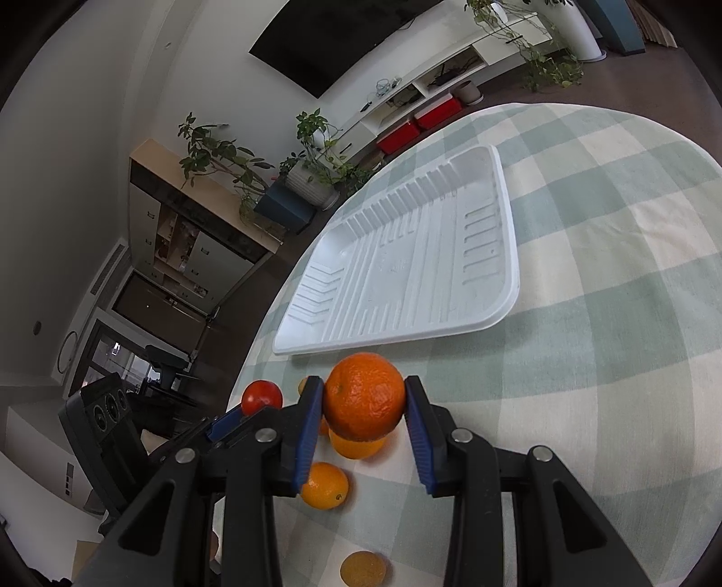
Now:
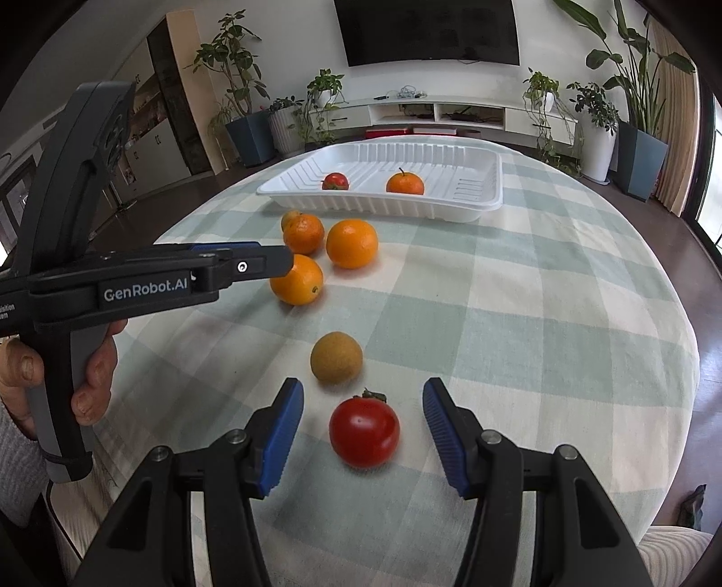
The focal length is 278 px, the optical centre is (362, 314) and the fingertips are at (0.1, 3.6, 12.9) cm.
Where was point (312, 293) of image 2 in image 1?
[338, 500]
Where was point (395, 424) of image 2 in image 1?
out of view
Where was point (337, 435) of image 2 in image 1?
out of view
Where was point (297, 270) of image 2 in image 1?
[317, 485]
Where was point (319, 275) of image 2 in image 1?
[342, 479]
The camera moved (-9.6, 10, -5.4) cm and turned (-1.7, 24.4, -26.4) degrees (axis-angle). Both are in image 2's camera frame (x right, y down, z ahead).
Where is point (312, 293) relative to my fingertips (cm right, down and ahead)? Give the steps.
In image 1: (338, 500)
Lens distortion: too large to triangulate
Depth: about 18.3 cm
Right of the camera = (x - centre x) * depth / focal length = (312 - 362) * 18.3 / 278 = -3.3 cm
Down from the camera = (y - centre y) * depth / focal length = (293 - 314) * 18.3 / 278 = -1.4 cm
Offset = (right, down, depth) - fingertips = (-3.3, -1.4, 18.3) - (0.1, 3.6, 12.9) = (-3.4, -5.0, 5.4) cm
Between the fingers? no
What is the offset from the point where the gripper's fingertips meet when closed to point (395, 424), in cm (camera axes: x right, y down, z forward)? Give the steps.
In image 1: out of view, so can't triangulate
Depth: about 11.4 cm
Right of the camera: about 1.4 cm
Down from the camera: about 4.8 cm
Offset = (right, down, depth) - fingertips = (1.4, 4.8, 11.4) - (0.1, 3.6, 12.9) = (1.3, 1.2, -1.5) cm
Between the fingers? yes
